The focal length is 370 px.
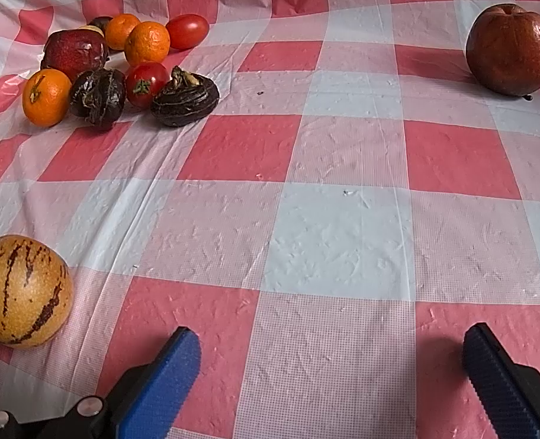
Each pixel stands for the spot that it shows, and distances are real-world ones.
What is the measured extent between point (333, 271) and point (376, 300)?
20 millimetres

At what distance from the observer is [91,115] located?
0.21 meters

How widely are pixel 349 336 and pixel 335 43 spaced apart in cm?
23.0

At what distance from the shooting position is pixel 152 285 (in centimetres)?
14.0

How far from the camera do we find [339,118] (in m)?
0.19

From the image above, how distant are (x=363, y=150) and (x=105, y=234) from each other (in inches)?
5.16

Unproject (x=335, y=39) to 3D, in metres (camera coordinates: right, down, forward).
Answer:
(0.047, -0.145, 0.264)

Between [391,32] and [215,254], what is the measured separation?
0.773ft

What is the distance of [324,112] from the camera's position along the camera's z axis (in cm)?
19.7

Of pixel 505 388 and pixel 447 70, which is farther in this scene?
pixel 447 70

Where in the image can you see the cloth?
[343,233]

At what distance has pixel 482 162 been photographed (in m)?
0.16

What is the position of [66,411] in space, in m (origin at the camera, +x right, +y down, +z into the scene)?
(-0.082, 0.070, 0.110)

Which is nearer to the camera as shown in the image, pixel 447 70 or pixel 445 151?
pixel 445 151

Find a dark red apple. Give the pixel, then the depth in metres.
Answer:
[511,50], 0.165 metres

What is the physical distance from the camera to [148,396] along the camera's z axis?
0.08 meters

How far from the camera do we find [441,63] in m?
0.23

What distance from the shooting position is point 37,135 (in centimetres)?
24.7

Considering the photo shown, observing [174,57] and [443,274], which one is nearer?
[443,274]
